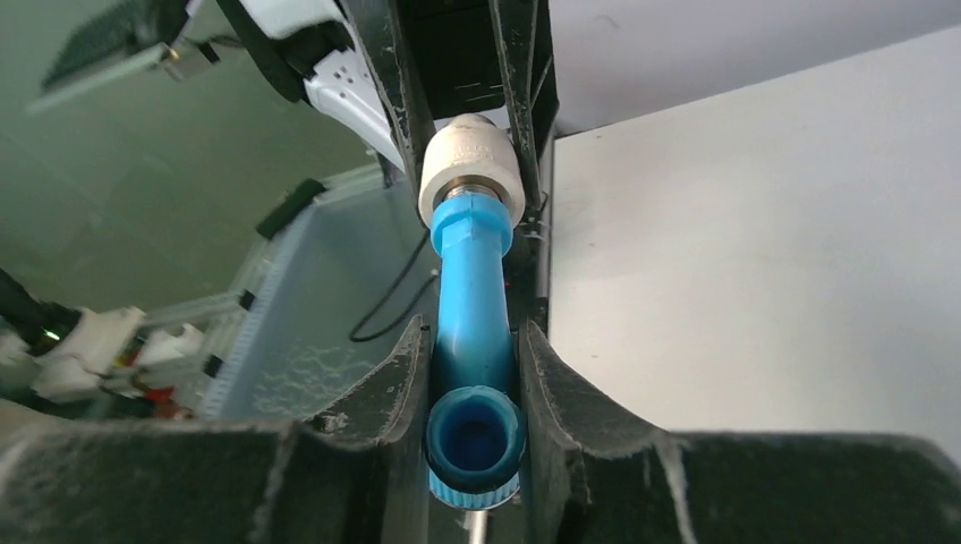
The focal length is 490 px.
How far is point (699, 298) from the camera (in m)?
0.480
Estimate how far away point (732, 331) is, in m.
0.445
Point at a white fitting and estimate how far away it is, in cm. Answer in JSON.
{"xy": [468, 147], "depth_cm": 16.8}
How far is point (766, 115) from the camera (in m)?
0.600
